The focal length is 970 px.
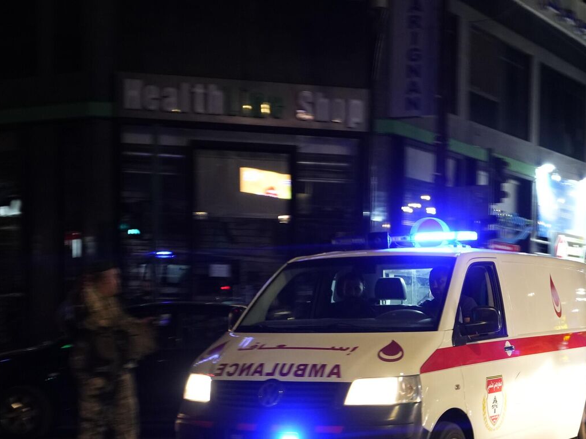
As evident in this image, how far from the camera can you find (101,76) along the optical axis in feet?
53.1

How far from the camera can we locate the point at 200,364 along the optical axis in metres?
7.10

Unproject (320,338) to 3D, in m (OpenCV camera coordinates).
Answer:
(0.19, 0.83, 6.84)

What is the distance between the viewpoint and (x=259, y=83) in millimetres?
16656

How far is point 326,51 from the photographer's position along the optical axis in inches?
676

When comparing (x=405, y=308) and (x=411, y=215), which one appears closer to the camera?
(x=405, y=308)

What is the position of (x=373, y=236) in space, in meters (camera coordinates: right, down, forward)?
(0.76, 0.16, 9.14)

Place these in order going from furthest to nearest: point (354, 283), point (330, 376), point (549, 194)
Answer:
1. point (549, 194)
2. point (354, 283)
3. point (330, 376)

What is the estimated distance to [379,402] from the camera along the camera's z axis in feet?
20.7

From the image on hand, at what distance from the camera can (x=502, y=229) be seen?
21.2 meters

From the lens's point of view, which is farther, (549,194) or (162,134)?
(549,194)

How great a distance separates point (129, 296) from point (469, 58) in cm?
860

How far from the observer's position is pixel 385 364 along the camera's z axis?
6.41 m

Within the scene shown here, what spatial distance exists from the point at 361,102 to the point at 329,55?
39.9 inches

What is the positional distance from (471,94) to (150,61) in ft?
23.0

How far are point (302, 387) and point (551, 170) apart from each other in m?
17.5

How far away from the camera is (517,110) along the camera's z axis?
21.9 m

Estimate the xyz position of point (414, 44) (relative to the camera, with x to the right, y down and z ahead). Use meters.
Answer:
(2.08, -3.00, 16.54)

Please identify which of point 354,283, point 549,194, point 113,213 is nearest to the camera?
point 354,283

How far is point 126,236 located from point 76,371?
28.4 ft

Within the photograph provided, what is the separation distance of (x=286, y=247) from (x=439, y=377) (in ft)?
34.3

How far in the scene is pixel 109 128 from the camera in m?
16.3

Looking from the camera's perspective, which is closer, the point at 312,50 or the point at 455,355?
the point at 455,355
